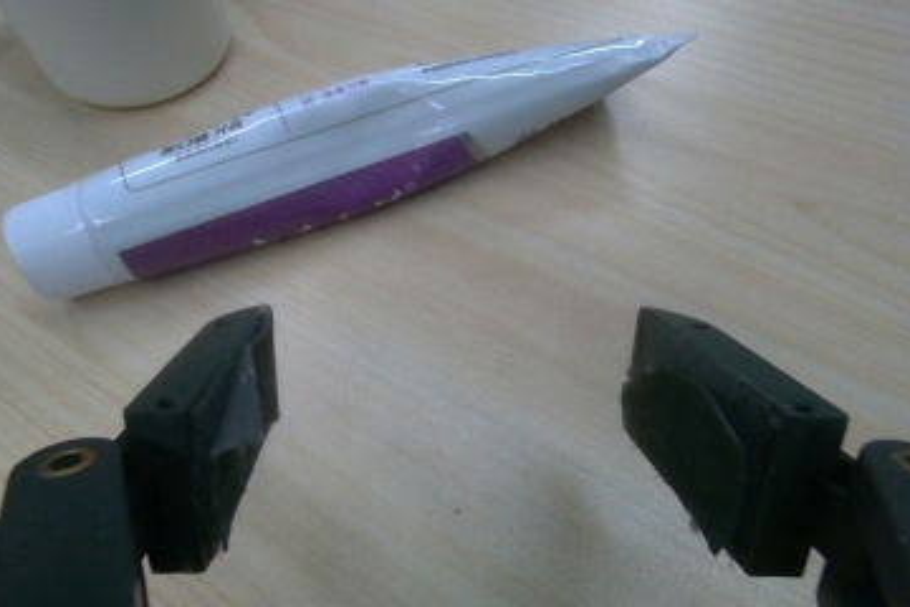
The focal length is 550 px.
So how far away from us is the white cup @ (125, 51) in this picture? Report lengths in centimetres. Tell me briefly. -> The estimated depth of the white cup @ (125, 51) from the camera is 17.8 centimetres.
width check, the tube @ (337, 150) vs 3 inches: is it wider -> no
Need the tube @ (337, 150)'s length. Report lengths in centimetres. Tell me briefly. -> The estimate for the length of the tube @ (337, 150) is 19.7 centimetres.
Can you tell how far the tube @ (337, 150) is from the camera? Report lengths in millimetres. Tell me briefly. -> The distance between the lens and the tube @ (337, 150) is 152 millimetres.
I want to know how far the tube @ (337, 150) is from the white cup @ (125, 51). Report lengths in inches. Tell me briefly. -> The distance of the tube @ (337, 150) from the white cup @ (125, 51) is about 3.4 inches.
